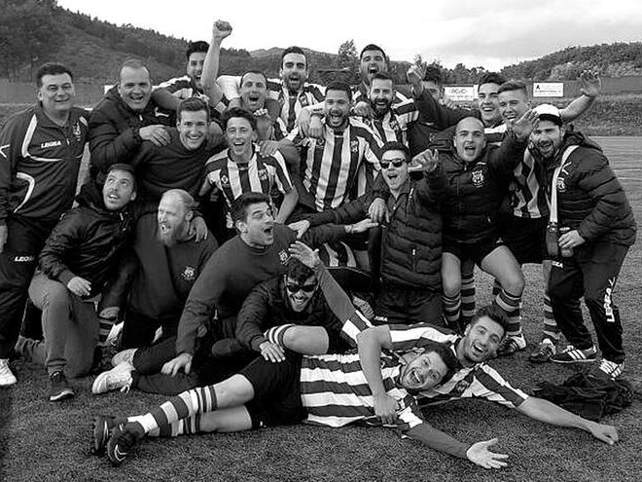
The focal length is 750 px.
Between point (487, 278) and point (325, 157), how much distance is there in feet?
9.21

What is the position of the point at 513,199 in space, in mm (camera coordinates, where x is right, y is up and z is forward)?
(1354, 295, 5311)

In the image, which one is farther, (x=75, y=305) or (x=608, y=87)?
(x=608, y=87)

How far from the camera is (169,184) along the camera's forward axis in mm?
5185

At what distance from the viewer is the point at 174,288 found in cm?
490

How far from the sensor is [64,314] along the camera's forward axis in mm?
4617

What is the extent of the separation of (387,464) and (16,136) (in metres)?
3.03

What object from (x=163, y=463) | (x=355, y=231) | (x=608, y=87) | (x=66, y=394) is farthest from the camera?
(x=608, y=87)

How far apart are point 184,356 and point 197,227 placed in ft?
3.12

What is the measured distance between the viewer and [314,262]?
13.6ft

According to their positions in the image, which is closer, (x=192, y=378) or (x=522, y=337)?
(x=192, y=378)

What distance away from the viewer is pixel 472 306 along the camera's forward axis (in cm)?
564

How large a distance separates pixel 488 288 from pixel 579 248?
2503 millimetres

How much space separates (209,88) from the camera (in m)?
5.91

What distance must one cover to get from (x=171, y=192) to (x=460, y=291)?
2.12 m

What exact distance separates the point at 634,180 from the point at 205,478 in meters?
15.5

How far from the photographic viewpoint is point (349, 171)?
5.74 metres

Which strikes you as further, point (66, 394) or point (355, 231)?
point (355, 231)

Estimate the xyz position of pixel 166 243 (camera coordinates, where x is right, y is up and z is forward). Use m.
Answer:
(-0.99, -0.02, 4.81)

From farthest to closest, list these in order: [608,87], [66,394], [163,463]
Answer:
[608,87] > [66,394] > [163,463]

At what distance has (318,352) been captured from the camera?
13.3 feet

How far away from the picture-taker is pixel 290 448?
12.1 ft

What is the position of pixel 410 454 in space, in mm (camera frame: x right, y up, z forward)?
(432, -1024, 3616)
